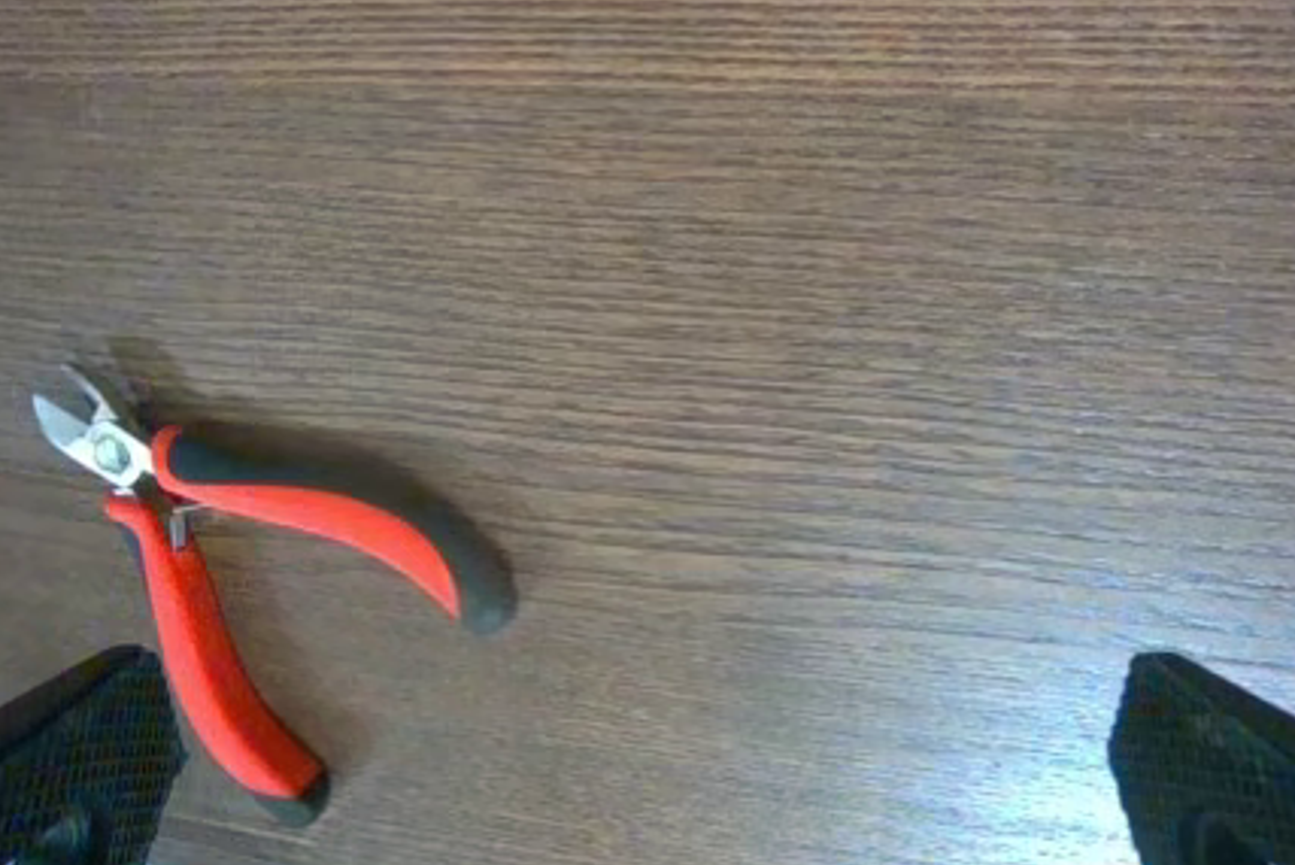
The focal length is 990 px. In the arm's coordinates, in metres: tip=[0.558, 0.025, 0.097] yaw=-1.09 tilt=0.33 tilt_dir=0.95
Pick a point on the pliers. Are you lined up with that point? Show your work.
Pliers: pixel (168, 474)
Going straight down, the gripper lands at: (714, 444)
Gap right in the image ≈ -0.112 m
Gap up in the image ≈ -0.010 m
Image right, in the arm's axes = (cos(yaw), sin(yaw)) = (cos(-1.09), sin(-1.09)) = (0.462, -0.887)
Image up, in the arm's axes = (-sin(yaw), cos(yaw)) = (0.887, 0.462)
Move = gap right * image right + gap up * image up = -0.112 * (0.462, -0.887) + (-0.010) * (0.887, 0.462) = (-0.061, 0.095) m
Target = tip + move = (0.558, 0.025) + (-0.061, 0.095) = (0.497, 0.120) m
Length of the move = sqrt((-0.061)^2 + 0.095^2) = 0.113 m
Lined up (within 0.02 m)? 0.113 >= 0.02, so no
